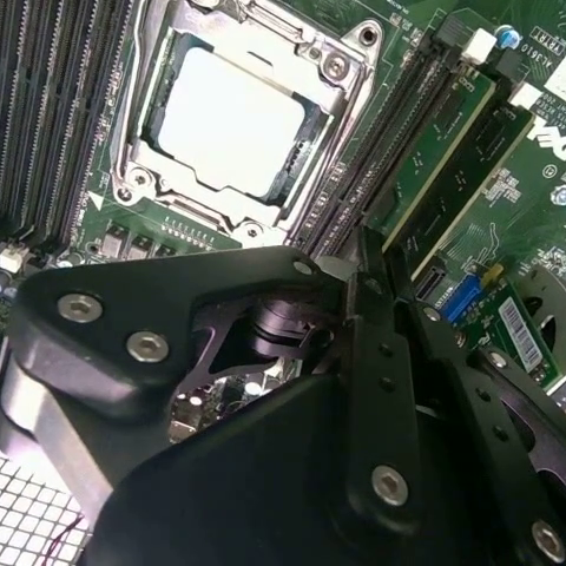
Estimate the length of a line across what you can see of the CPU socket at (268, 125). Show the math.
Actual span ≈ 7.8 cm
Edge pixels: (125, 98), (346, 140)
Span in the image = √((346 − 125)² + (140 − 98)²) = 225 px
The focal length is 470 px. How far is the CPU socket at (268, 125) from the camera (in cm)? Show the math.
Distance = focal length × actual span ÷ span in the image = 470 × 7.8 ÷ 225 = 16.3 cm
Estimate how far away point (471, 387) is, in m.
0.094
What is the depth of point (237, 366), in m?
0.103
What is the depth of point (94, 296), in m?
0.075
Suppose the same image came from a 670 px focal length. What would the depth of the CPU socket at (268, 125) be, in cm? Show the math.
Distance = focal length × actual span ÷ span in the image = 670 × 7.8 ÷ 225 = 23.2 cm
